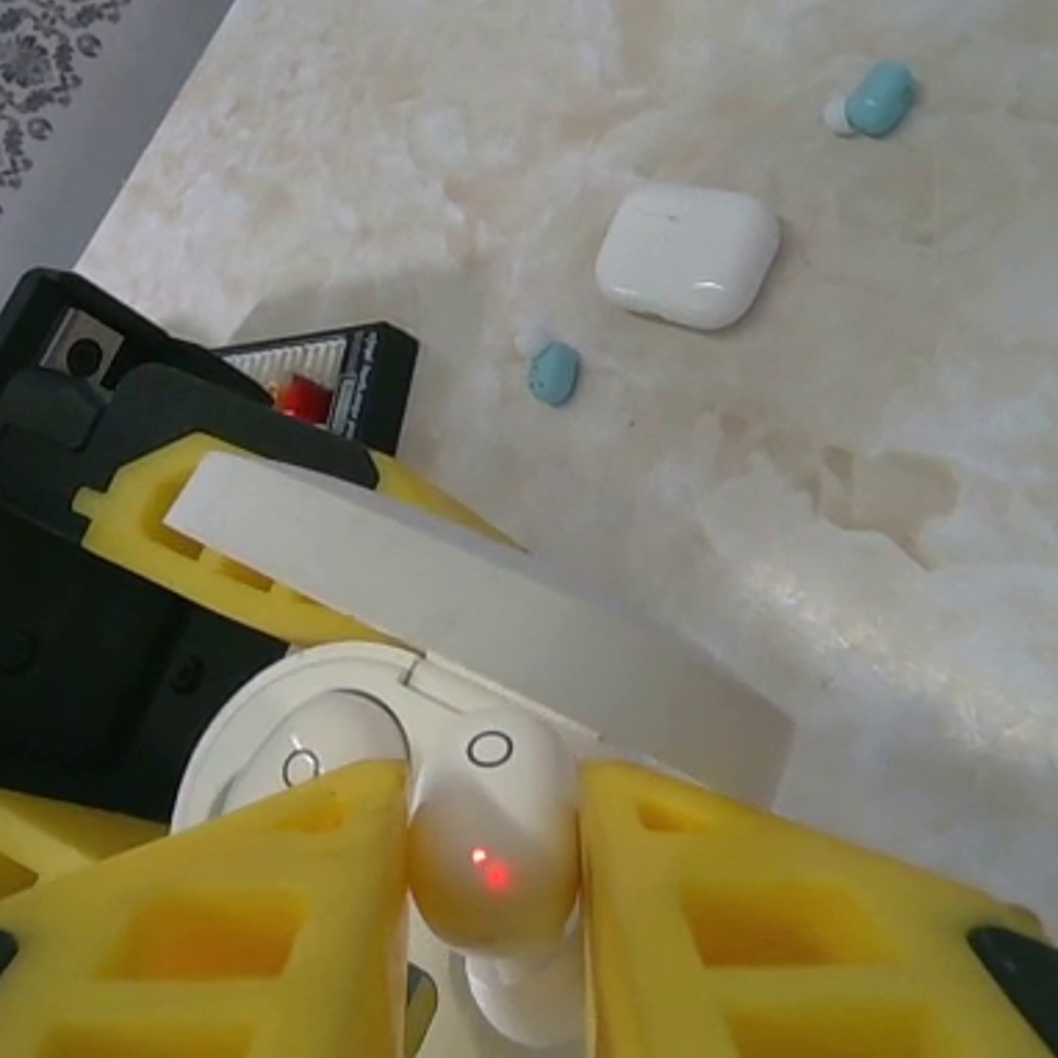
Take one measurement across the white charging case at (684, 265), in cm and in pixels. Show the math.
Physical size ~ 4.2 cm
Edge pixels: (670, 319), (704, 190)
Size in pixels = sqrt((704 - 670)**2 + (319 - 190)**2) = 133 px
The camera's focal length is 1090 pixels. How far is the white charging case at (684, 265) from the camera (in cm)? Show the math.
Depth = focal length * physical size / size in pixels = 1090 * 4.2 / 133 = 34.4 cm
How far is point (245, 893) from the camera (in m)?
0.070
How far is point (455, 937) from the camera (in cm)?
8.9
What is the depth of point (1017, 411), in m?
0.279
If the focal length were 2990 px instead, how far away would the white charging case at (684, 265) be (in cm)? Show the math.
Depth = focal length * physical size / size in pixels = 2990 * 4.2 / 133 = 94.4 cm
